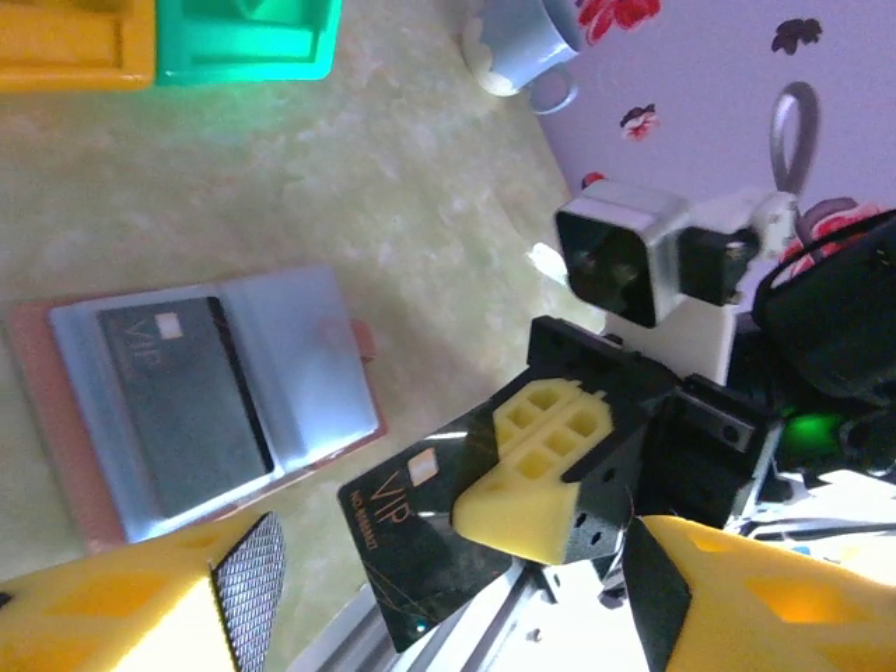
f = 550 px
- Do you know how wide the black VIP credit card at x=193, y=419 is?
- Approximately 0.05 metres.
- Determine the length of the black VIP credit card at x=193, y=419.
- About 0.08 metres.
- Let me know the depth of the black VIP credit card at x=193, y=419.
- Around 0.23 metres.
